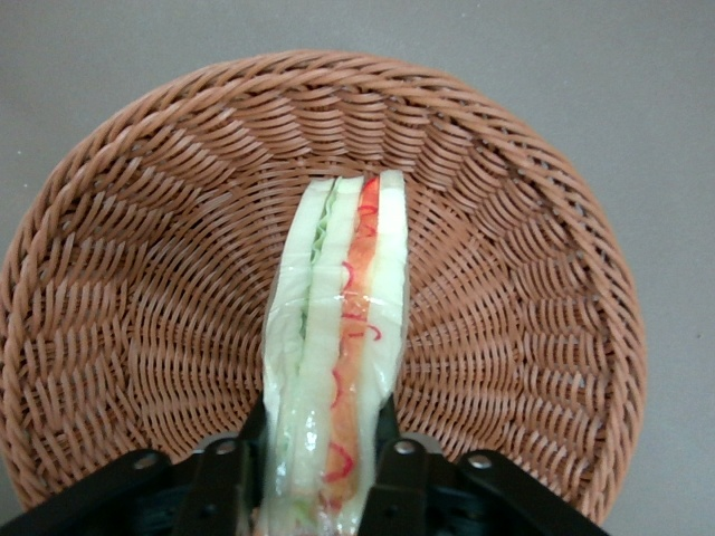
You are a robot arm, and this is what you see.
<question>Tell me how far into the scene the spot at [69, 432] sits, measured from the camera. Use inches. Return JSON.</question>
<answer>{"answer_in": 8.3}</answer>
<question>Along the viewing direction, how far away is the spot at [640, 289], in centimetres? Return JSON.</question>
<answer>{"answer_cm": 24.6}</answer>
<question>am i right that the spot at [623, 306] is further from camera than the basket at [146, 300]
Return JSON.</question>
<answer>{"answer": false}</answer>
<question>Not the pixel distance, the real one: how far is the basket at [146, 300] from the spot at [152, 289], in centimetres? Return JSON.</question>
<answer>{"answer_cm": 0.7}</answer>
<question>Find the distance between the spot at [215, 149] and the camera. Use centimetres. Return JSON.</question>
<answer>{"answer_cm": 20.3}</answer>
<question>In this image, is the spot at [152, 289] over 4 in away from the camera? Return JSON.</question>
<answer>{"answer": true}</answer>
